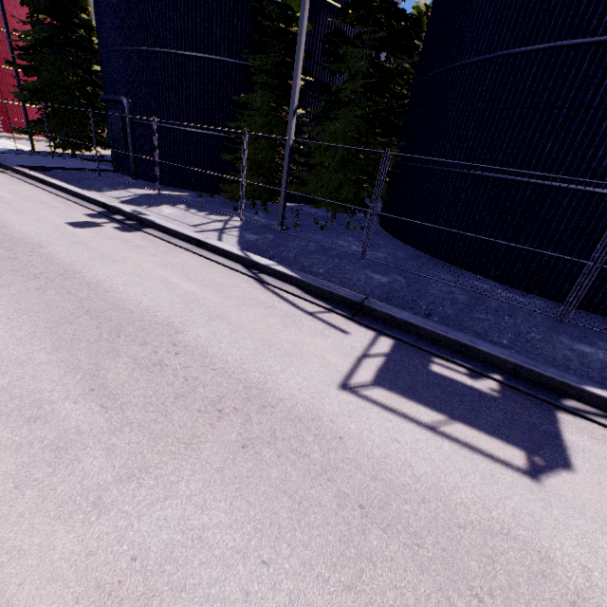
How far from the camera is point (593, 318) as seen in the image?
7926 mm

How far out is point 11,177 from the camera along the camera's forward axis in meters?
13.5

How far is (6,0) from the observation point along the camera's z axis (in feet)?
96.3

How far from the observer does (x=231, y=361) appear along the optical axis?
4.42 m

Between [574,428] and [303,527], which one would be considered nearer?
[303,527]

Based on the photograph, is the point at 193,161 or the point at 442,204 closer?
the point at 442,204

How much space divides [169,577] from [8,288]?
5.67 m

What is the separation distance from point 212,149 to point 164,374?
15.1 metres

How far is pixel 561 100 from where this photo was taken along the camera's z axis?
25.3 ft

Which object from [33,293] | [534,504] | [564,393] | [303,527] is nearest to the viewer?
[303,527]

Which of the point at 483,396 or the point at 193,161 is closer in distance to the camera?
the point at 483,396

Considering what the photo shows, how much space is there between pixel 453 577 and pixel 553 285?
894cm

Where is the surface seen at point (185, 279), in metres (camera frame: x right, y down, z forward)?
(-2.60, -0.53, 6.70)

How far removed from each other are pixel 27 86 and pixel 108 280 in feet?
73.3

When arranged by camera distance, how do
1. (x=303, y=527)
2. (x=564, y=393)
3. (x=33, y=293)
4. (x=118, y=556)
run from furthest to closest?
(x=33, y=293) > (x=564, y=393) > (x=303, y=527) > (x=118, y=556)

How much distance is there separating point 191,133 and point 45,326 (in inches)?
567

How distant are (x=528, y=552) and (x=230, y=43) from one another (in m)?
18.8

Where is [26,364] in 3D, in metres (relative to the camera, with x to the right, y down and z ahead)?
(-3.46, 0.76, 3.79)

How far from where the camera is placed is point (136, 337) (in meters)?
4.61

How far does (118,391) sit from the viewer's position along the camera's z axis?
3.63 meters

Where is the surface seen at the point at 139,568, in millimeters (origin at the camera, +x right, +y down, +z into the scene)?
(-1186, 1921, 2199)

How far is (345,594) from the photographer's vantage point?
2.24m

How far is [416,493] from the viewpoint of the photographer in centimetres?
302
